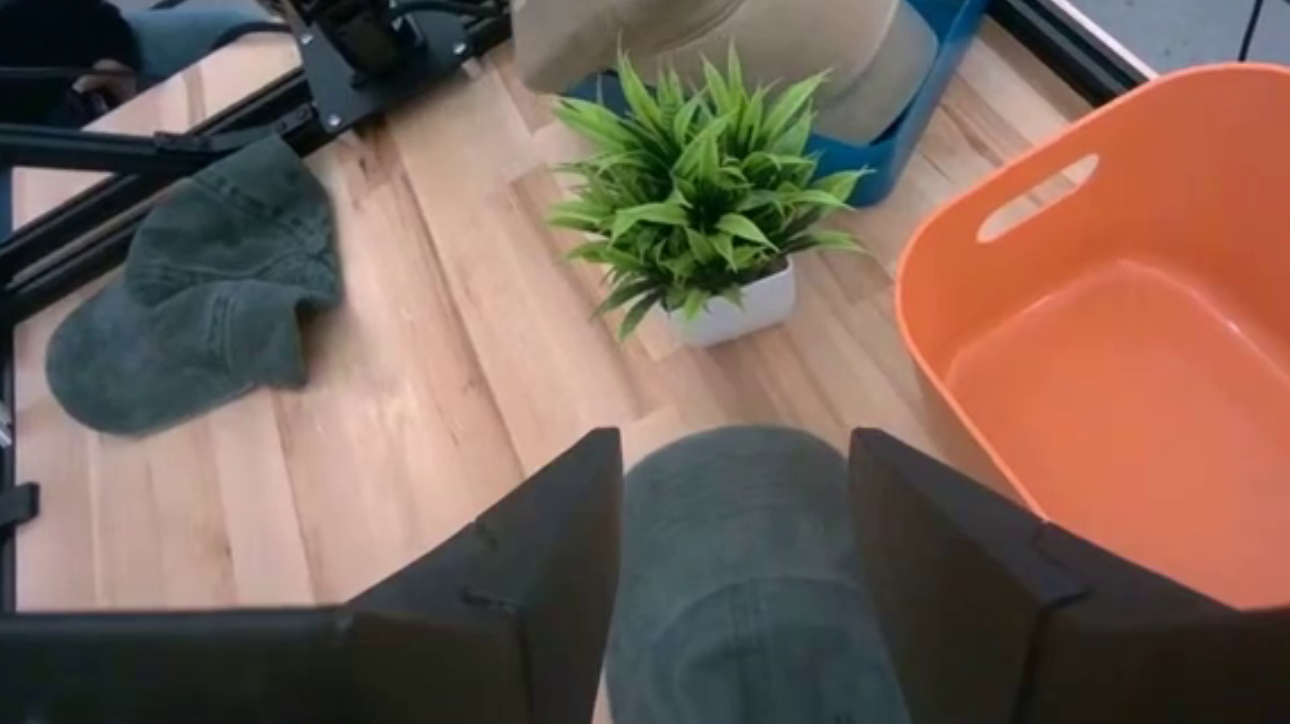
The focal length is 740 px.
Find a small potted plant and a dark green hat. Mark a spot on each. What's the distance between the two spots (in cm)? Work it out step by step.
Small potted plant: at (691, 193), depth ≈ 29.4 cm
Dark green hat: at (734, 580), depth ≈ 32.4 cm
Offset in the image plane ≈ 16.6 cm
Depth offset = 32.4 − 29.4 = 3.0 cm
Total distance = √(offset in the image plane² + depth offset²) = √(16.6² + 3.0²) = 16.9 cm
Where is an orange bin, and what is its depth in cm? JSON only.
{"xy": [1223, 376], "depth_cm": 34.6}
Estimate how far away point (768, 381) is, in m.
0.402
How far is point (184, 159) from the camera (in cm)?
52.9
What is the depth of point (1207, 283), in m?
0.357
